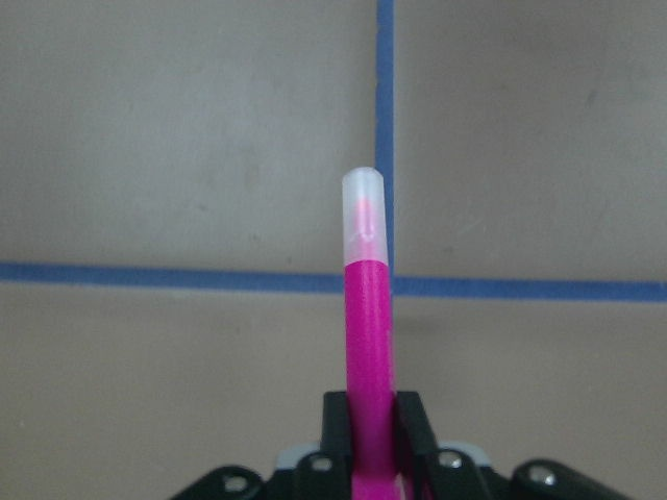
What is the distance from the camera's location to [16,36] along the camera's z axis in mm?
281

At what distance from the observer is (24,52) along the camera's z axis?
0.911ft

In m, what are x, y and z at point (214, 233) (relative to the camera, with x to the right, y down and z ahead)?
(-0.061, -0.008, 0.243)

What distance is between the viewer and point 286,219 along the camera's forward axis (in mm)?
245

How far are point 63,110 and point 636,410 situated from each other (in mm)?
324

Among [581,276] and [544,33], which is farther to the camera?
[544,33]

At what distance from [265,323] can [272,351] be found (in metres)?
0.014

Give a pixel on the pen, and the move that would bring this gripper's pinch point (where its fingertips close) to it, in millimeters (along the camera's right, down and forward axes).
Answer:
(370, 314), offset (0, -37, -3)

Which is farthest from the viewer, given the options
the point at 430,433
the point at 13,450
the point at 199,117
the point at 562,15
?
the point at 562,15

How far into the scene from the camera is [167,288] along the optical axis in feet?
0.769

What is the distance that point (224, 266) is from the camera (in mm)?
237

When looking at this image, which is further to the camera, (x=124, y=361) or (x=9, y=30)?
(x=9, y=30)

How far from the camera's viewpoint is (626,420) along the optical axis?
0.214 meters

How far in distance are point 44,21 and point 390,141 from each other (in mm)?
217

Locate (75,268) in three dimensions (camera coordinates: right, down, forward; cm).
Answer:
(-12.7, 0.9, 23.7)

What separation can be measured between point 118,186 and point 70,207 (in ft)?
0.085

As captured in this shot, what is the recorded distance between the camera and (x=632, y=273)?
0.772ft

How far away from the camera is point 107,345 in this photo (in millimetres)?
226
